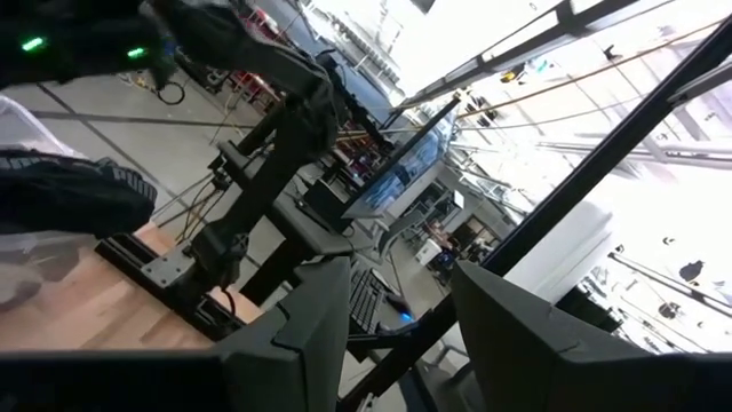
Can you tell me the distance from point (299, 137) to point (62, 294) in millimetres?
402

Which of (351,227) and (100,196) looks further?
(351,227)

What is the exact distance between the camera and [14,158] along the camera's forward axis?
0.39m

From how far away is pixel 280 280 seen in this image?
107.8 centimetres

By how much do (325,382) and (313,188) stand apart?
123.6 cm

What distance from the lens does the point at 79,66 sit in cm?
27.4

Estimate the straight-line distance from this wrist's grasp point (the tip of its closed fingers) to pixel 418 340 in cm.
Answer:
63.7

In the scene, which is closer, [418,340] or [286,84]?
[286,84]

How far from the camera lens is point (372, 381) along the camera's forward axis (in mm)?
709

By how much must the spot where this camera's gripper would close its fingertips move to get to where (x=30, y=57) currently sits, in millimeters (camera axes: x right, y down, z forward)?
(-246, -125, 145)

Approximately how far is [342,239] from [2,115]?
92.4cm

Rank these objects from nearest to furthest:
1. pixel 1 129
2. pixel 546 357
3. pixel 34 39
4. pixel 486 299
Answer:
pixel 546 357, pixel 486 299, pixel 34 39, pixel 1 129

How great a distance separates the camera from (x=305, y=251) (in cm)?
104.4

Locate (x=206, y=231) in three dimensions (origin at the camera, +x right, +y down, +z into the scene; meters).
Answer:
(-0.276, 0.036, 0.625)

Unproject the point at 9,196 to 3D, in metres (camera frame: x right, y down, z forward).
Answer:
(-0.341, -0.013, 0.347)

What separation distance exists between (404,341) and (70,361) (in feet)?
2.33

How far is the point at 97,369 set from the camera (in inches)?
1.37

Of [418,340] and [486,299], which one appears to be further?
[418,340]

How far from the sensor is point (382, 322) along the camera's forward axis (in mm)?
1101

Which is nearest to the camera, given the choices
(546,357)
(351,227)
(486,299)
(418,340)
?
(546,357)

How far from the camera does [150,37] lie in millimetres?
295

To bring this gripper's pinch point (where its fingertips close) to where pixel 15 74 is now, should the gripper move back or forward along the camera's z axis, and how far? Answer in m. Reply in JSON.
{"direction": "forward", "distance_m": 0.147}

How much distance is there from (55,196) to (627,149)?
30.94 inches

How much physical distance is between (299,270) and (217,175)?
46.7 centimetres

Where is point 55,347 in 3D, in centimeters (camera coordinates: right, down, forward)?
(-39.1, 17.0, 45.6)

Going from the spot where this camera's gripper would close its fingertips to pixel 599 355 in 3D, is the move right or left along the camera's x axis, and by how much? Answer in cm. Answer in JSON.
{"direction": "right", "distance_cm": 2.5}

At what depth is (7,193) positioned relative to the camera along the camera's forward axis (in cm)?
34.6
